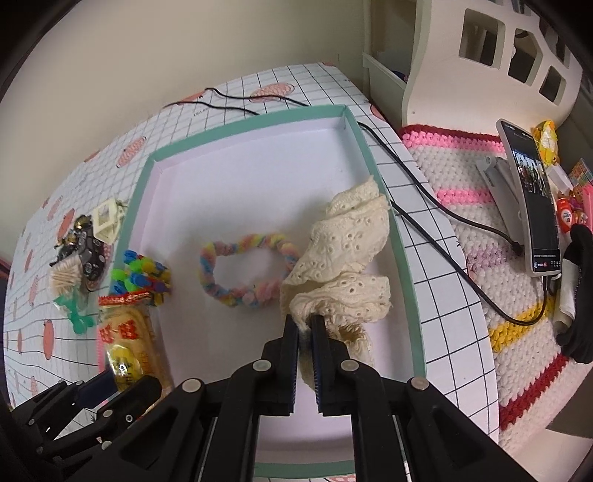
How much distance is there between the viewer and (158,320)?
158 mm

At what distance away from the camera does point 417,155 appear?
7.81 inches

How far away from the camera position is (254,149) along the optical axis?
0.690 feet

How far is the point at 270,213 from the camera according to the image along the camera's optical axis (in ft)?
0.59

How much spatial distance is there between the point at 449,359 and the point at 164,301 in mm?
225

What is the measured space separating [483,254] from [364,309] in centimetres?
14.0

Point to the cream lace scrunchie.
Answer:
(344, 251)

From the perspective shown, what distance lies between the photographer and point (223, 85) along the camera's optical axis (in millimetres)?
308

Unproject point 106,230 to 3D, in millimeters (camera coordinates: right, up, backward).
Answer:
(-217, 36, -185)

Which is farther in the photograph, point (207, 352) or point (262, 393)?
point (207, 352)

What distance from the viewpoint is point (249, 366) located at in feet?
0.25

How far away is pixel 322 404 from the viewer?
64mm

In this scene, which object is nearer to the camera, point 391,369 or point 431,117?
point 391,369

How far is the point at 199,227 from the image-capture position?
0.606 feet

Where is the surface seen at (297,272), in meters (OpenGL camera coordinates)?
(-0.002, -0.006, -0.120)

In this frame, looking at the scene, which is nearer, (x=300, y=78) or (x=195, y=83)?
(x=300, y=78)

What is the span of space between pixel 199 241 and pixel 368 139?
19.4 cm

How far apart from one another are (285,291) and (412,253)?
3.96 inches
